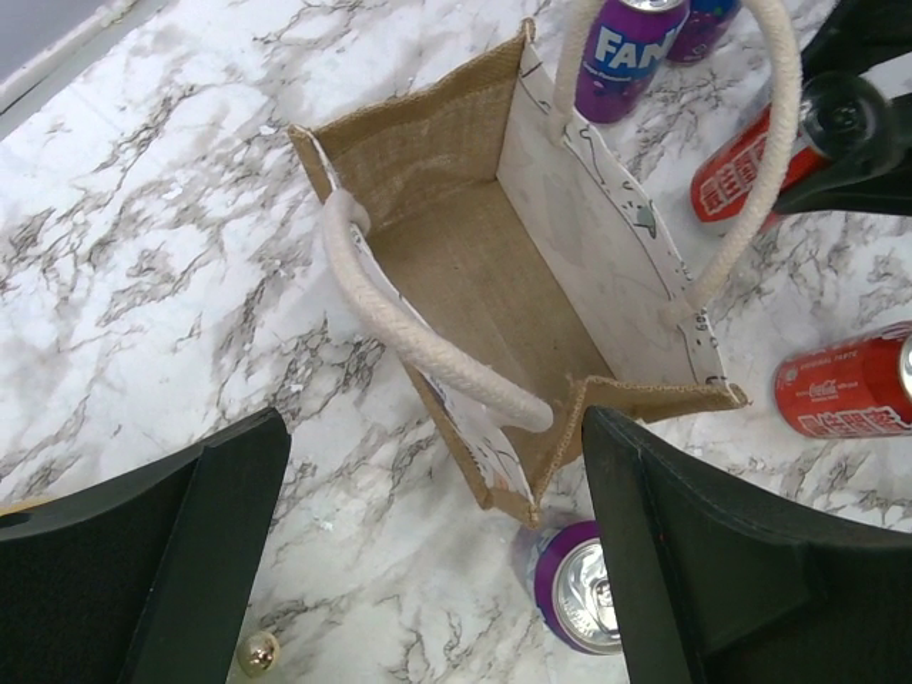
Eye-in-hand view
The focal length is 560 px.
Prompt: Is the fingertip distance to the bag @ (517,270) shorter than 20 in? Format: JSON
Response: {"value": true}

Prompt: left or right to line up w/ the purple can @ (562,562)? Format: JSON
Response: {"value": "right"}

